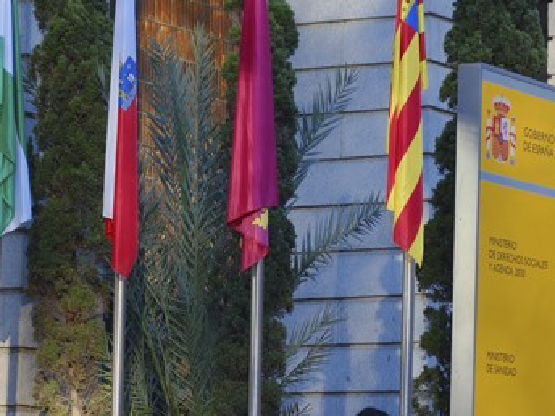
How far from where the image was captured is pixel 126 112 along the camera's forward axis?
58.0 feet

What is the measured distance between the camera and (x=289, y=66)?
19342 millimetres

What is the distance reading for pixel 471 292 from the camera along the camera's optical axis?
16.9 meters

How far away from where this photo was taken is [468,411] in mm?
16718

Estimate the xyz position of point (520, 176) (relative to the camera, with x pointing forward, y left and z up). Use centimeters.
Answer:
(1749, -178, 23)

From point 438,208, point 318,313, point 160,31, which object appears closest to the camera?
point 438,208

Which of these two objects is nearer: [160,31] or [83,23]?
[83,23]

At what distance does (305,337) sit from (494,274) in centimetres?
314

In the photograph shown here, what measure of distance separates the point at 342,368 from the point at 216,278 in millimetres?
5280

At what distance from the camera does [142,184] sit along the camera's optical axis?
19.7 meters

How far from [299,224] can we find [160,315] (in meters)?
6.17

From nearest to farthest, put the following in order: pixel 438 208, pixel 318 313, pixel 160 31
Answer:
pixel 438 208
pixel 318 313
pixel 160 31

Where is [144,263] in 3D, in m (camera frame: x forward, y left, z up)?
(19.46, 1.09, -0.46)

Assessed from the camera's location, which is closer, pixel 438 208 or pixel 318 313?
pixel 438 208

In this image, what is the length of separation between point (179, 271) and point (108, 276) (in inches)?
37.9

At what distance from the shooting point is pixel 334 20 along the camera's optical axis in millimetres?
25388

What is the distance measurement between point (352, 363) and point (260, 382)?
7.38 metres

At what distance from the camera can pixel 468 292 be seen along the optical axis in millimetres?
16933

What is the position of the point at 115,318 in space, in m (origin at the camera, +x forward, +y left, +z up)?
(17.63, 1.20, -0.82)

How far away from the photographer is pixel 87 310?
64.4 ft

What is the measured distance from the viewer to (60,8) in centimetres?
2001

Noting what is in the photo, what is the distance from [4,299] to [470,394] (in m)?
5.05
